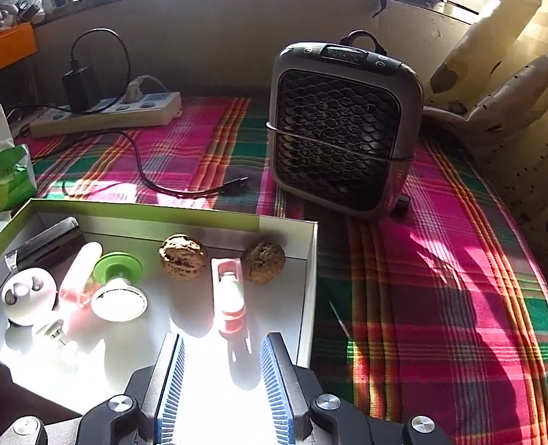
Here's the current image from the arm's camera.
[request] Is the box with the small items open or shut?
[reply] The box is open at the top.
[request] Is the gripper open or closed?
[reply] It is open.
[request] In terms of distance to the camera, which is greater: pixel (291, 354) or pixel (330, 47)?
[reply] pixel (330, 47)
[request] Which is nearest the camera out of pixel (304, 264) and the spot at (230, 298)?
[reply] the spot at (230, 298)
[request] distance between the spot at (230, 298) and pixel (368, 133)? (Unit: cm)
[reply] 14.5 centimetres
[request] Say the depth of pixel (363, 233). (Unit: cm)
[reply] 25.4 centimetres
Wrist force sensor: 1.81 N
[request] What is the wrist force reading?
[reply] 1.81 N
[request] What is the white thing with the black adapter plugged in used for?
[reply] It is used to supply mains power to several plugs at once.
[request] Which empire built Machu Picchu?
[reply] Machu Picchu was built by the Inca Empire.
